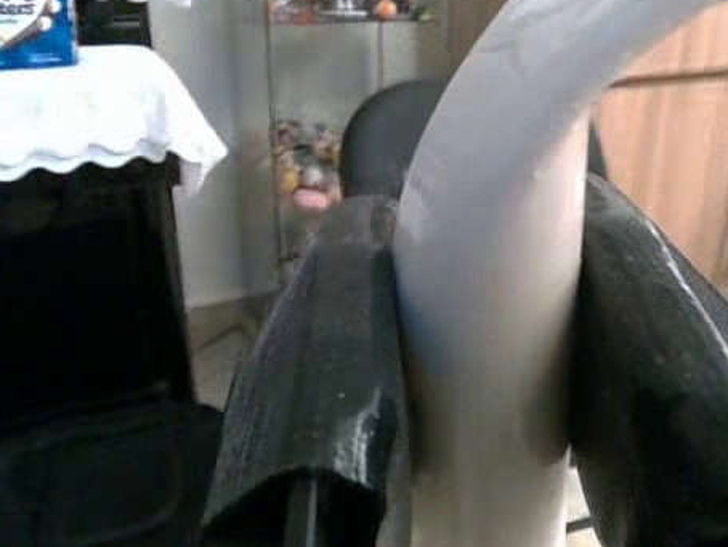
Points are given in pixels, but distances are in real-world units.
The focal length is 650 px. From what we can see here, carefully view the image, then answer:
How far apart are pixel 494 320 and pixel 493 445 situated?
17mm

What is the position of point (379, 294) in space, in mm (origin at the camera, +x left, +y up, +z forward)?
(-2, -2, 68)

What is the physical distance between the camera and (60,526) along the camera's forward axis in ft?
2.865

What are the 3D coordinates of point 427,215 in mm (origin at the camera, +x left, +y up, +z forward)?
(-6, 6, 65)

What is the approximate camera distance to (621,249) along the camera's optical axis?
6.7 cm

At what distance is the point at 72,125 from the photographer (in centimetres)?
78.9

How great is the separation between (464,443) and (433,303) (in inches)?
0.70

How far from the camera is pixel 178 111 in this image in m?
0.819

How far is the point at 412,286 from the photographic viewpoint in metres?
0.068

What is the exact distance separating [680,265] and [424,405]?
31 mm

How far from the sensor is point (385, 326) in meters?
0.065

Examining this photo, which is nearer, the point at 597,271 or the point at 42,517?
the point at 597,271

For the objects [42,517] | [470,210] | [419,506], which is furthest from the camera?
[42,517]

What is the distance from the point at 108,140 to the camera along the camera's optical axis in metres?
0.806

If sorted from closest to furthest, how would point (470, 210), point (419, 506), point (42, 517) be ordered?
point (470, 210), point (419, 506), point (42, 517)

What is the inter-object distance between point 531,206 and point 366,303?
0.062 ft

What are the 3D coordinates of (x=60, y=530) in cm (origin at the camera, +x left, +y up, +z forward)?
(38.2, -32.1, 86.9)

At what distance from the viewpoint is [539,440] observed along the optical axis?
74 mm

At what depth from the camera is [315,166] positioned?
1391mm

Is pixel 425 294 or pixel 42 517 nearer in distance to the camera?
pixel 425 294

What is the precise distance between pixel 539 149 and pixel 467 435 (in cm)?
3.3
